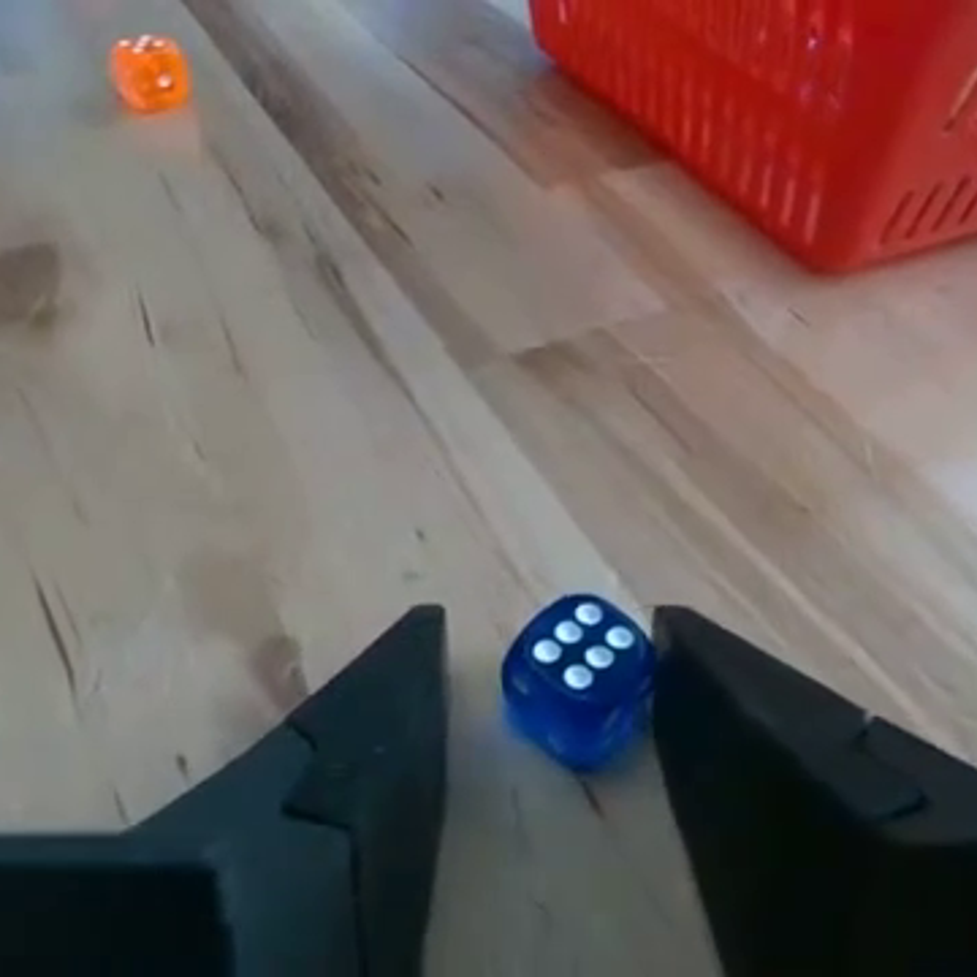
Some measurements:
Question: The blue die at pixel (x=576, y=668) is not as close as the orange die at pixel (x=147, y=66) to which side edge of the photo, left or right?
Answer: Left

Question: In a depth visualization where nearer surfaces are drawn brighter, which would appear brighter, the orange die at pixel (x=147, y=66) or the blue die at pixel (x=576, y=668)?
Answer: The blue die

Question: With columns numbered from the right edge, is the column shift that would bring the orange die at pixel (x=147, y=66) to the centre negative or positive?
Answer: Negative

